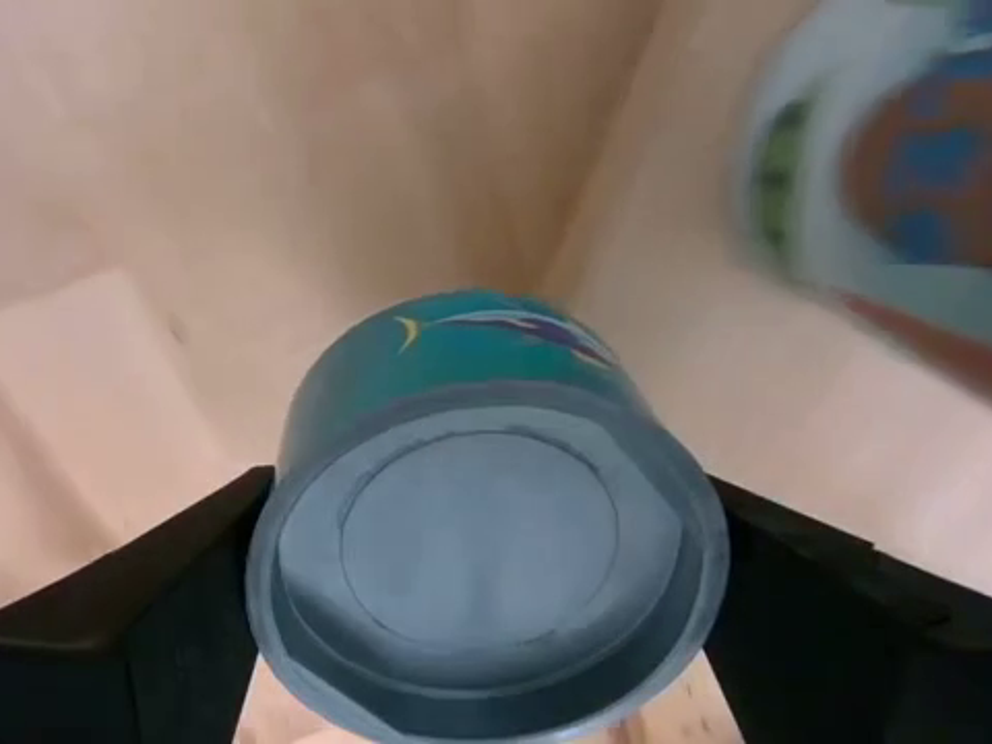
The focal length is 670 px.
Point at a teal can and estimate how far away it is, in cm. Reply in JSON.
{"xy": [488, 565], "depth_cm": 9.0}
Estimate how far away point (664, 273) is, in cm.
12.3
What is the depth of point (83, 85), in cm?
13.3
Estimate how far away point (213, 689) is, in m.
0.08
